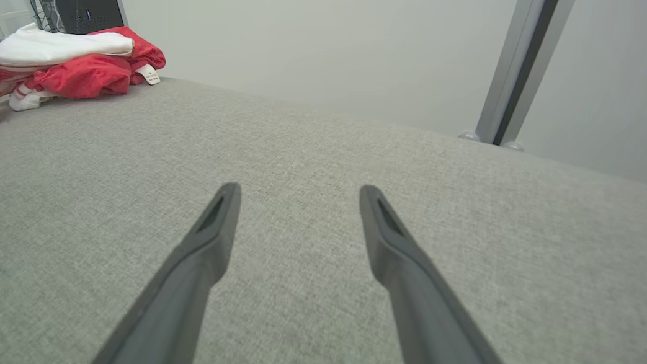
The point at column 565, row 265 has a depth from the camera of 16 cm.
From the camera's viewpoint, the closer of the point at column 306, row 44 and the point at column 412, row 272 is the point at column 412, row 272.
Comparing how far the point at column 593, row 227 and the point at column 504, row 165 are from the camera, the nearer is the point at column 593, row 227.
Depth-wise, the point at column 252, row 226 exceeds the point at column 153, row 304 by 11 cm.
